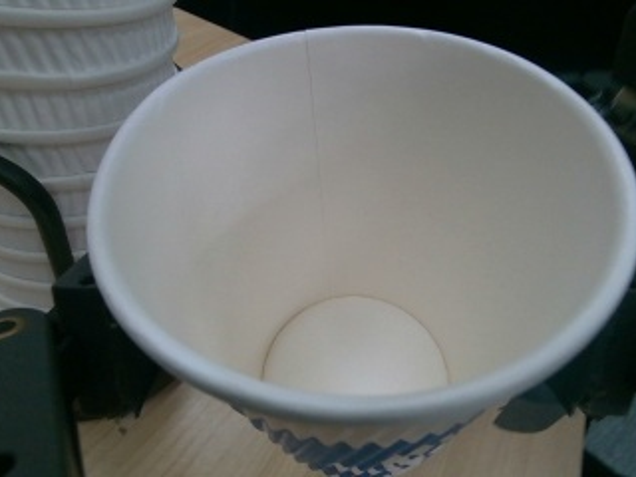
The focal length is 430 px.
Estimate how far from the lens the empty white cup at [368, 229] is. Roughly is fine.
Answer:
11 centimetres
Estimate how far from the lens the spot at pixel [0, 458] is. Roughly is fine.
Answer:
5 centimetres
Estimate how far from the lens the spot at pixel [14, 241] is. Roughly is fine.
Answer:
13 centimetres
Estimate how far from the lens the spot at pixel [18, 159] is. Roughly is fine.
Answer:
11 centimetres
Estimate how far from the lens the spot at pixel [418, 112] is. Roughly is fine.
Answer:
9 centimetres
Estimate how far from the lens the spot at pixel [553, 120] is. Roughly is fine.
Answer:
7 centimetres
